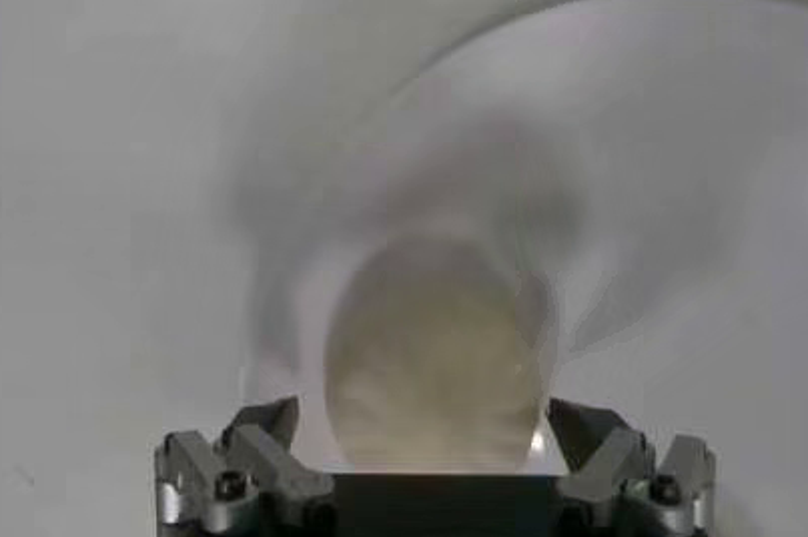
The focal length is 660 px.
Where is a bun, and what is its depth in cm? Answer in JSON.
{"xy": [438, 365], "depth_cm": 24.8}
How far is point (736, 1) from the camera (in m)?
0.23
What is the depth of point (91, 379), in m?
0.27
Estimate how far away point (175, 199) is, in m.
0.27
